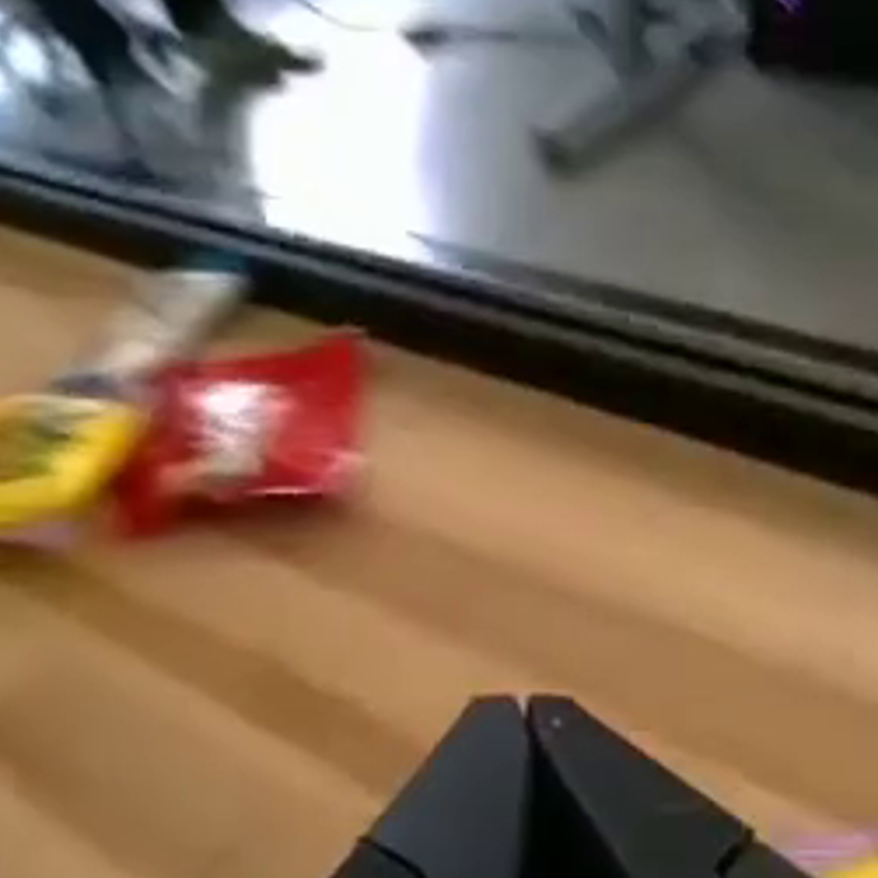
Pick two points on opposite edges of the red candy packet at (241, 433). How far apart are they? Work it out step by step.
Actual size ~ 6.7 cm
Opposite edges: (133, 455), (359, 410)
Size in pixels = sqrt((359 - 133)**2 + (455 - 410)**2) = 230 px
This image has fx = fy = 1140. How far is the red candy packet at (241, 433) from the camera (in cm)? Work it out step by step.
Depth = focal length * actual size / size in pixels = 1140 * 6.7 / 230 = 33.2 cm
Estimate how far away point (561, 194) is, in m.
2.370
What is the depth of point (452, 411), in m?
0.343
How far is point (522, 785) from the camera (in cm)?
8.4
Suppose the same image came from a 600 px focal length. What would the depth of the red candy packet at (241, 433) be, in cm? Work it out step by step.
Depth = focal length * actual size / size in pixels = 600 * 6.7 / 230 = 17.5 cm
